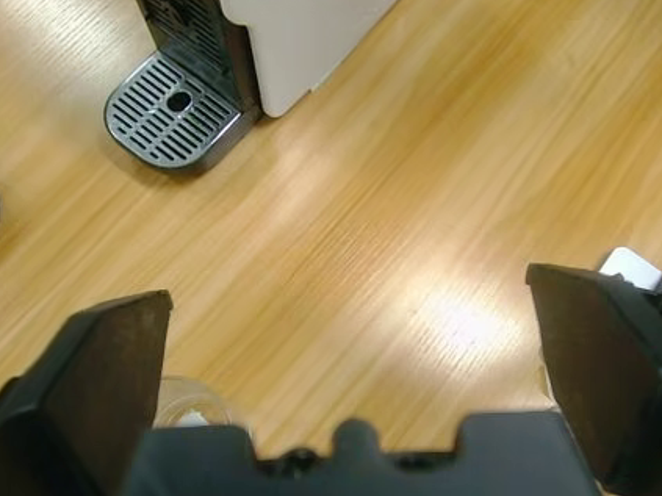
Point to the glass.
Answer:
(202,404)

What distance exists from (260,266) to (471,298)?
0.164 meters

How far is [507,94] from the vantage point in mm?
421

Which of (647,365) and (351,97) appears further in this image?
(351,97)

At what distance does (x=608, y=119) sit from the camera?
416 millimetres

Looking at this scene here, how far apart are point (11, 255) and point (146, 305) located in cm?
30.9

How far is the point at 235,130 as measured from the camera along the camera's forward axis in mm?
377

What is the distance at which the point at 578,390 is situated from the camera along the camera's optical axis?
0.303 feet

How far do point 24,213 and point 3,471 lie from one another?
35.2cm

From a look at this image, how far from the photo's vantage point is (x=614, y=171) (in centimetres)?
39.8

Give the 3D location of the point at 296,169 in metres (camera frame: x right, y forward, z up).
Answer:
(-0.027, 0.387, 0.061)

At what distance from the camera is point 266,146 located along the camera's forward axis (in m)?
0.393

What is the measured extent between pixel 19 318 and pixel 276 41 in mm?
263

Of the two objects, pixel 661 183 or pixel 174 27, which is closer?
pixel 174 27

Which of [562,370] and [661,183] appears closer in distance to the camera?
[562,370]

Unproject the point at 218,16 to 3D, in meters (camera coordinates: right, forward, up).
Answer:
(-0.064, 0.290, 0.129)

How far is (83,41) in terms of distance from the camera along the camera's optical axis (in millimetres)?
419

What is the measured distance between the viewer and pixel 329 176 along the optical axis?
38.6 cm
